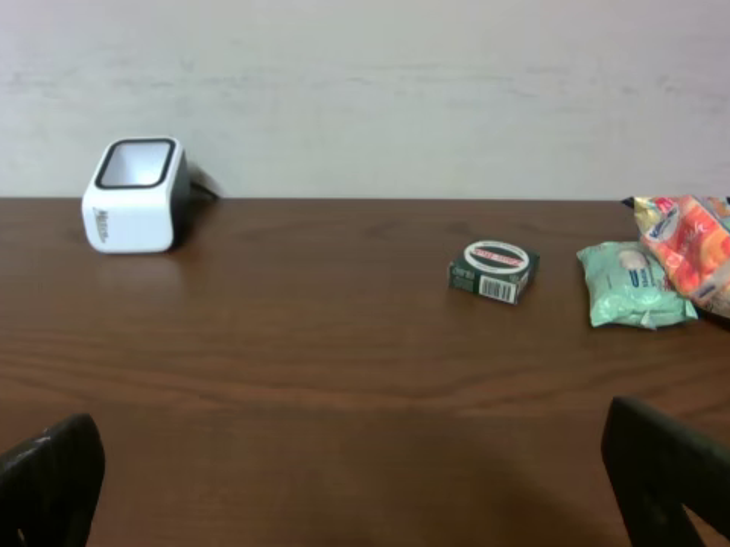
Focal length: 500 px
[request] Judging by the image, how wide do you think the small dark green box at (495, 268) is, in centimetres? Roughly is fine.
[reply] Around 7 cm
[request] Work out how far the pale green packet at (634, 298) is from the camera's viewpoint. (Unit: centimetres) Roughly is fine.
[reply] Around 38 cm
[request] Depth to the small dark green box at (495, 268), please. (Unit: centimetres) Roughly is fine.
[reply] Around 43 cm
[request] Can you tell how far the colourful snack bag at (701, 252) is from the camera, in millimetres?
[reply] Around 359 mm
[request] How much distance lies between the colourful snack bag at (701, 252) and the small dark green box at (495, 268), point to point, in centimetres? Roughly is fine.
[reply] Around 15 cm
